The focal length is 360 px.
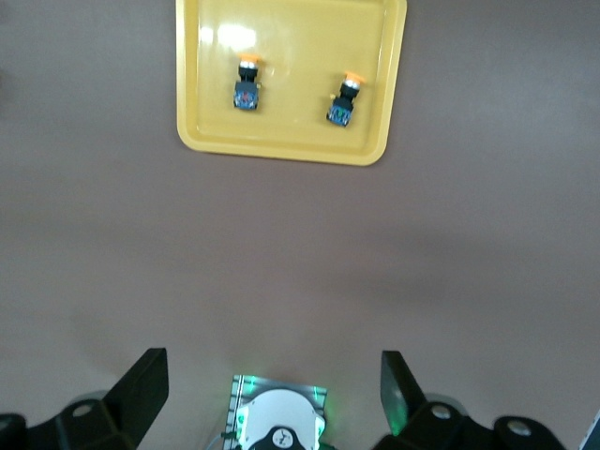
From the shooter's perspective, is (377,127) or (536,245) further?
(536,245)

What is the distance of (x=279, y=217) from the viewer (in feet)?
2.113

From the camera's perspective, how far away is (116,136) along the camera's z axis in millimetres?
606

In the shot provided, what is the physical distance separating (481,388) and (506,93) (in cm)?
57.9

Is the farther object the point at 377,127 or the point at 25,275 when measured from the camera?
the point at 25,275

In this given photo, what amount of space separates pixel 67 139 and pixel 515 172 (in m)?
0.764

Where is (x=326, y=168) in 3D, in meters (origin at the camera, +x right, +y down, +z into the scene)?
(0.041, -0.099, 0.618)

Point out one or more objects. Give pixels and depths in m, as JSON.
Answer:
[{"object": "yellow tray", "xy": [292, 55], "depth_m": 0.567}]

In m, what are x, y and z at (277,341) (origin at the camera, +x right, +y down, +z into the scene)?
(-0.049, 0.229, 0.720)

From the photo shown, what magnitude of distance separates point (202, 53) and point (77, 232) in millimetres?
391

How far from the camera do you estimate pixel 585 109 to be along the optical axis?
1.915ft

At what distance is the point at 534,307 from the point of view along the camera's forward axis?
2.266ft

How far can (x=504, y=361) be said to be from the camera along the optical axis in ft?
2.388

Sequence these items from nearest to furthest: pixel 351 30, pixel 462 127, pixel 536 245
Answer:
pixel 351 30, pixel 462 127, pixel 536 245

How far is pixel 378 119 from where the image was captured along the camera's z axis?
58.0cm

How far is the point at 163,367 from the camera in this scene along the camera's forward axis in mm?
147

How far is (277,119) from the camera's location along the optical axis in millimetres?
596

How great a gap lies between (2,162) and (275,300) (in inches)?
21.04
